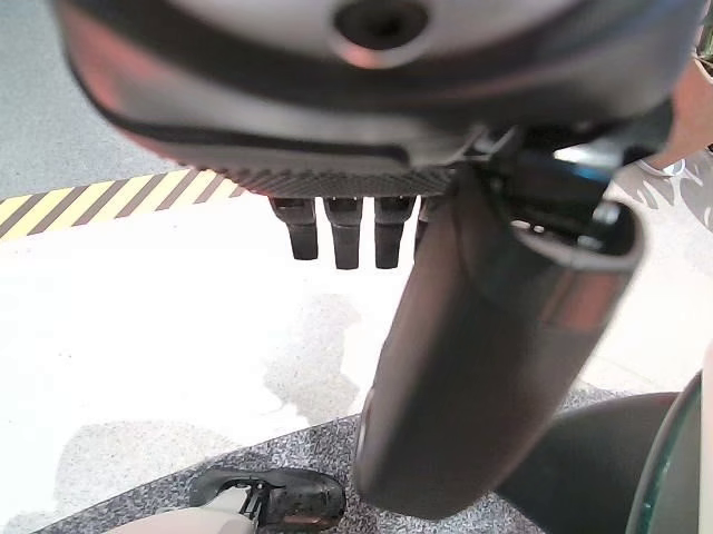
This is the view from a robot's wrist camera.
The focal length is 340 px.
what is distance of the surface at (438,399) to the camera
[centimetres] 7.4
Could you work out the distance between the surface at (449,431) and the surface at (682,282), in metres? 1.091
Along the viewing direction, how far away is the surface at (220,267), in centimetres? 59.9
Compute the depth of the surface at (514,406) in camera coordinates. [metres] 0.070
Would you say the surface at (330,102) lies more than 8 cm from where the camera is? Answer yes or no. No
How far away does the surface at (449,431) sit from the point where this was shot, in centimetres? 7.8
